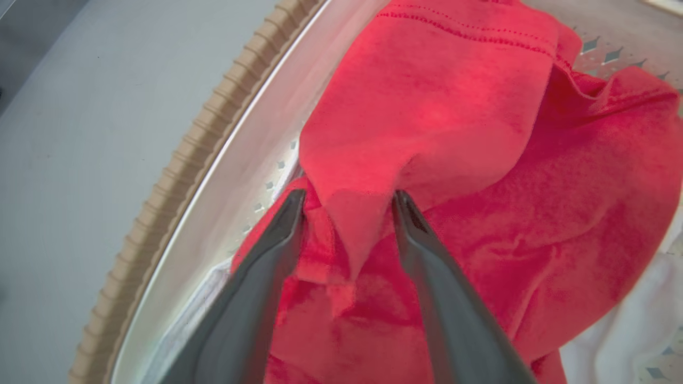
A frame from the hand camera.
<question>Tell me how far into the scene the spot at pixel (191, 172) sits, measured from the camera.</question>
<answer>11.3 cm</answer>
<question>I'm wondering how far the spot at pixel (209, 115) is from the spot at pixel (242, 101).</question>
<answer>1.7 cm</answer>
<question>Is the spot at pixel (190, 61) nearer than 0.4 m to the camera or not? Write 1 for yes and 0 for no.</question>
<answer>1</answer>
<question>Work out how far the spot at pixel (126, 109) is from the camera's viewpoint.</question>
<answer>28.4 cm</answer>
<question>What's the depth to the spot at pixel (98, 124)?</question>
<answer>28.5 cm</answer>
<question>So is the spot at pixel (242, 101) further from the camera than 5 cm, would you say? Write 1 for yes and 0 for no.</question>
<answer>1</answer>
